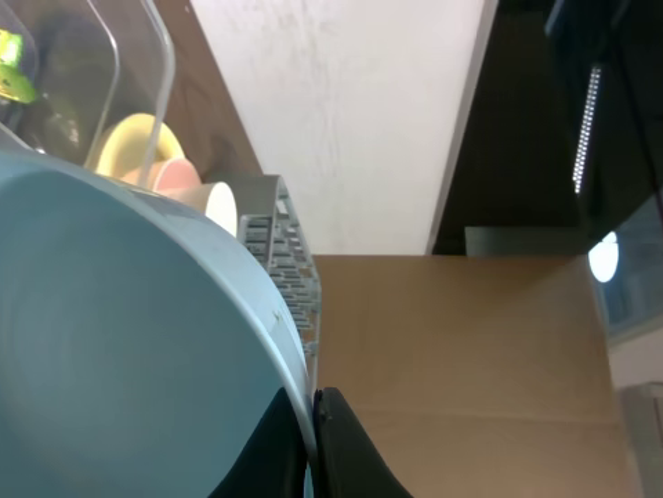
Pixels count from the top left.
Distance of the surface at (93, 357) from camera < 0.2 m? Yes.
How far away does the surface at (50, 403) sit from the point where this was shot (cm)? Estimated at 13.5 cm.
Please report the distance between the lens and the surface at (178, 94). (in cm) Roughly 50.6 cm from the viewpoint.
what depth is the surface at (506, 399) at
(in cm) The depth is 102.8 cm.
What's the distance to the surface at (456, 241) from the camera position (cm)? Maybe 116.3 cm.
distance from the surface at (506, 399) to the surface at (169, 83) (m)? About 1.006 m apart.
